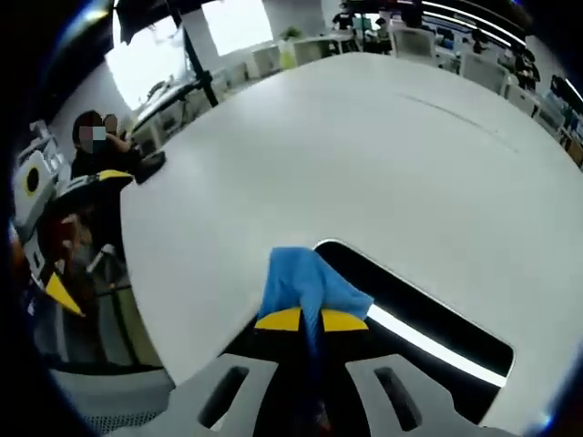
> How much more distant from the viewpoint is pixel [306, 220] than pixel [246, 299]? Answer in a sentence.
The additional distance from the camera to pixel [306, 220], beyond pixel [246, 299], is 31 millimeters.
> What is the distance between the camera and pixel [221, 333]? Tell me briefly.
The scene depth at pixel [221, 333] is 134 millimeters.
> Please determine how far apart pixel [306, 220] and pixel [397, 323] are. Answer in a sentence.
The direct distance between pixel [306, 220] and pixel [397, 323] works out to 119 millimeters.
> Find the distance between pixel [397, 323] and the camera. Tell me briefly.
The range from the camera to pixel [397, 323] is 111 millimeters.
